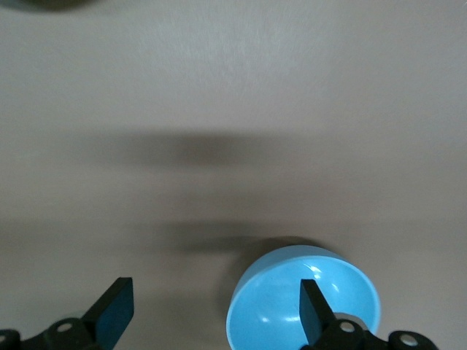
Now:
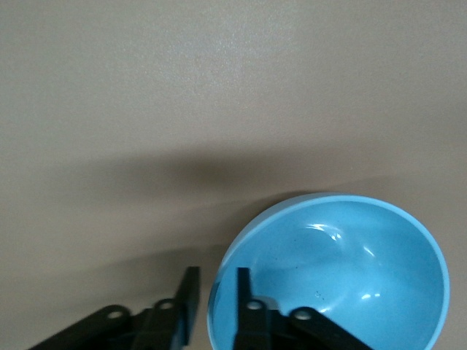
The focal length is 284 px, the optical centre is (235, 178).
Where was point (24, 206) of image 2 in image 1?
[111, 215]
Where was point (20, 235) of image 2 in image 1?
[103, 233]
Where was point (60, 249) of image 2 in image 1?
[128, 246]
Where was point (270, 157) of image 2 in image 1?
[281, 211]
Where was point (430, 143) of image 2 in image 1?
[387, 218]
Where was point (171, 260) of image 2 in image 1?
[201, 265]
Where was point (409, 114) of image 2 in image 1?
[377, 198]
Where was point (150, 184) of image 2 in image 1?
[199, 215]
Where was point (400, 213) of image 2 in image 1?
[355, 267]
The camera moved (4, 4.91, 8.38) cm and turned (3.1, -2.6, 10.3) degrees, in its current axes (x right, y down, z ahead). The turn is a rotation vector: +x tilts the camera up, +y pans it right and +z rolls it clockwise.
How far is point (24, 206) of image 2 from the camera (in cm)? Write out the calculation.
Same point in image 1: (111, 215)
Lens distortion: small
Corrected for the turn = (111, 215) rotated by (-3.1, 2.6, -10.3) degrees = (135, 250)
Parallax in x = 135 − 24 = 111 px
Pixels from centre = 135 − 235 = -100 px
Depth = (focal length × move right − pixels from centre × move ahead) ÷ parallax = (284 × 4 − (-100) × 8.38) ÷ 111 = (1136 − (-838)) ÷ 111 = 1974 ÷ 111 = 17.8 cm
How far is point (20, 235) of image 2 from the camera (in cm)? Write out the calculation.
Same point in image 1: (103, 233)
Lens distortion: small
Corrected for the turn = (103, 233) rotated by (-3.1, 2.6, -10.3) degrees = (130, 269)
Parallax in x = 130 − 20 = 110 px
Pixels from centre = 130 − 235 = -105 px
Depth = (focal length × move right − pixels from centre × move ahead) ÷ parallax = (284 × 4 − (-105) × 8.38) ÷ 110 = (1136 − (-879.9)) ÷ 110 = 2015.9 ÷ 110 = 18.3 cm
